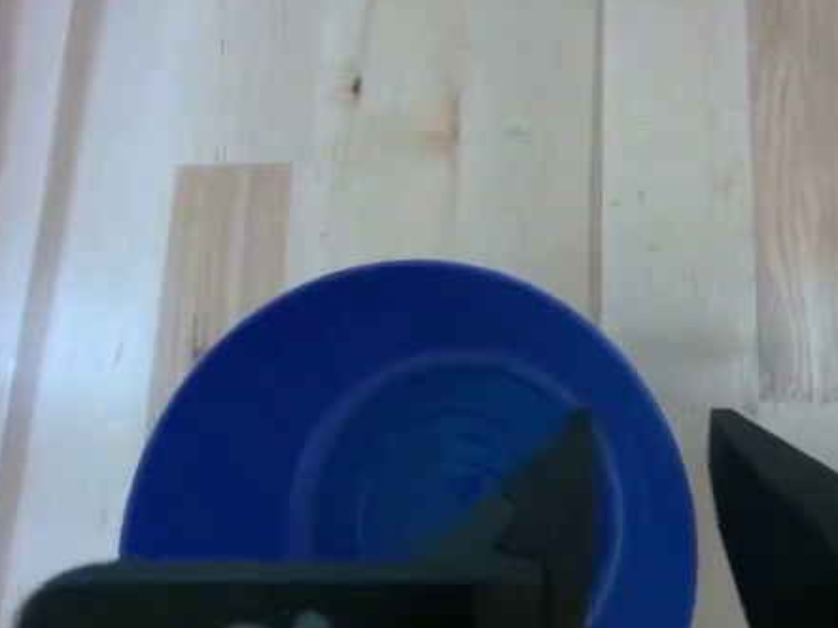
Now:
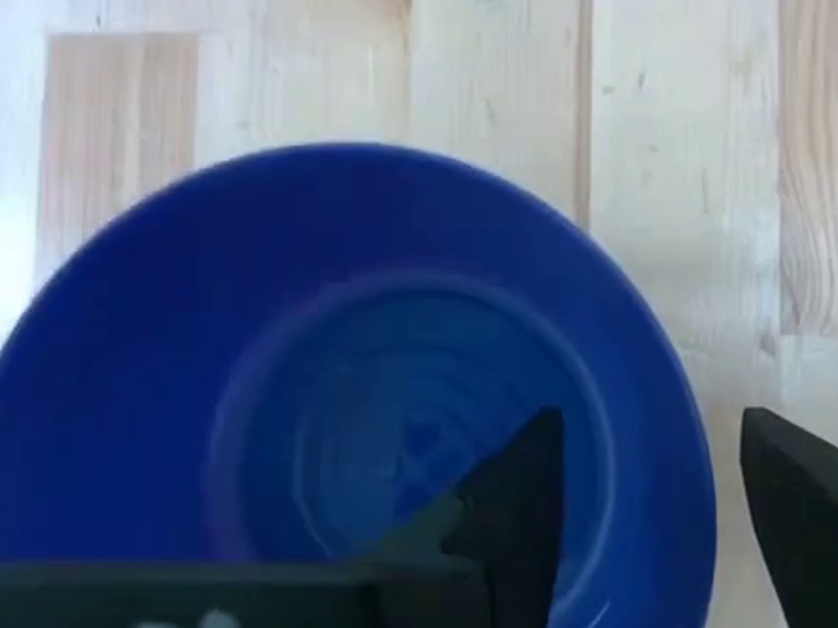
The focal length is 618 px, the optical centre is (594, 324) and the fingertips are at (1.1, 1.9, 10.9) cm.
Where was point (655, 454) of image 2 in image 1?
[653, 498]
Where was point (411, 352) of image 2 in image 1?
[456, 416]
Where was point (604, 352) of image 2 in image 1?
[611, 415]
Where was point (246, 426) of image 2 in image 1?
[322, 477]
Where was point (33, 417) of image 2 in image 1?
[175, 465]
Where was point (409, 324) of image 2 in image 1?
[455, 393]
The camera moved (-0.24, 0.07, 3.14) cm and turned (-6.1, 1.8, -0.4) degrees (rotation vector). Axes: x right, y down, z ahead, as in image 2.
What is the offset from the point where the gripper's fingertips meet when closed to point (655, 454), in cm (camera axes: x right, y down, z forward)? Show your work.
In image 1: (653, 498)
Lens distortion: small
With the camera's turn undone = (653, 498) rotated by (6.1, -1.8, 0.4) degrees = (631, 429)
Parallax in y = 429 - 454 = -25 px
Pixels from centre = 429 - 324 = 105 px
Depth = (focal length × move down - pixels from centre × move ahead) / parallax = (618 × 0.07 - 105 × 3.14) / (-25) = (43.26 - 329.7) / (-25) = -286.44 / (-25) = 11.5 cm
Right of the camera = (x - centre x) × depth / focal length = (655 - 594) × 11.5 / 618 = 1.1 cm
Down from the camera = (y - centre y) × depth / focal length = (454 - 324) × 11.5 / 618 = 2.4 cm
Offset = (right, down, depth) - fingertips = (1.1, 2.4, 11.5) - (1.1, 1.9, 10.9) = (0.0, 0.5, 0.6) cm
Between the fingers? yes
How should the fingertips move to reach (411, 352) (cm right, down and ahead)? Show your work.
In image 1: (456, 416)
Lens distortion: small
With the camera's turn undone = (456, 416) rotated by (6.1, -1.8, 0.4) degrees = (437, 349)
Parallax in x = 437 - 411 = 26 px
Pixels from centre = 437 - 594 = -157 px
Depth = (focal length × move right - pixels from centre × move ahead) / parallax = (618 × (-0.24) - (-157) × 3.14) / 26 = (-148.32 - (-492.98)) / 26 = 344.66 / 26 = 13.3 cm
Right of the camera = (x - centre x) × depth / focal length = (411 - 594) × 13.3 / 618 = -3.9 cm
Down from the camera = (y - centre y) × depth / focal length = (352 - 324) × 13.3 / 618 = 0.6 cm
Offset = (right, down, depth) - fingertips = (-3.9, 0.6, 13.3) - (1.1, 1.9, 10.9) = (-5.0, -1.3, 2.4) cm
Between the fingers? no
